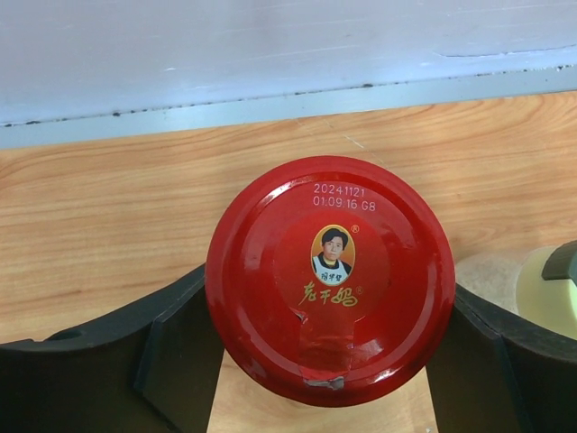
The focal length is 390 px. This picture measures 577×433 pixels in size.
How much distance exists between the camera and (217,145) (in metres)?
0.255

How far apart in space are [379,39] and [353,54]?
19 mm

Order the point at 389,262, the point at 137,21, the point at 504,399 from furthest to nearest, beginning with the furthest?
the point at 137,21 > the point at 389,262 > the point at 504,399

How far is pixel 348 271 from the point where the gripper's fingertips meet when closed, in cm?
5.1

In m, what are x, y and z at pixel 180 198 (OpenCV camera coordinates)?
(-0.065, -0.011, 0.245)

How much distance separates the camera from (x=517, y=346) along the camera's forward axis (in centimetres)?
6.7

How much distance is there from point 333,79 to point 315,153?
0.210ft

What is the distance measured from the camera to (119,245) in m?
0.237

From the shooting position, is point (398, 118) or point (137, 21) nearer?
point (137, 21)

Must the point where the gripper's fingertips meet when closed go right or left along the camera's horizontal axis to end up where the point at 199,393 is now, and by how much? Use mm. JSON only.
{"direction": "left", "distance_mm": 39}

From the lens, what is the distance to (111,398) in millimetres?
69

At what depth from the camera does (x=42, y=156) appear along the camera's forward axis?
0.251 m

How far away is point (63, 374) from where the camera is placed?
0.188 feet

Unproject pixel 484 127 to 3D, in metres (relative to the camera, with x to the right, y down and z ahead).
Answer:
(0.139, -0.063, 0.262)

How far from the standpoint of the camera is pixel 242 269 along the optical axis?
0.100 metres

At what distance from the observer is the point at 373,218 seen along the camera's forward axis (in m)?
0.100

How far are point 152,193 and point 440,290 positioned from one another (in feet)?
0.640

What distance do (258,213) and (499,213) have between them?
0.677 feet

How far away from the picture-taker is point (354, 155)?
0.837 ft

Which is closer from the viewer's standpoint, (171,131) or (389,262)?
(389,262)

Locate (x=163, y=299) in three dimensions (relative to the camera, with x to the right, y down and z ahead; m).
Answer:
(-0.032, 0.021, 0.103)

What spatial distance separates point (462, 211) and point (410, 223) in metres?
0.168

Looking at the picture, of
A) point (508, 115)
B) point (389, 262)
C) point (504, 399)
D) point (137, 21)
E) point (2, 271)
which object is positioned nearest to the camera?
point (504, 399)

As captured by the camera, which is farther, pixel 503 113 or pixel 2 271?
pixel 503 113

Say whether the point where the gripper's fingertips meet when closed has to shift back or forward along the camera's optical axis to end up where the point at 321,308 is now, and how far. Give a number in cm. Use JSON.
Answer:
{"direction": "back", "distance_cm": 5.2}

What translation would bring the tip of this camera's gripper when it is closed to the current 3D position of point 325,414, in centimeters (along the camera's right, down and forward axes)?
(0.7, 9.0, 6.6)

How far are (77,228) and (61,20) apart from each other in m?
0.111
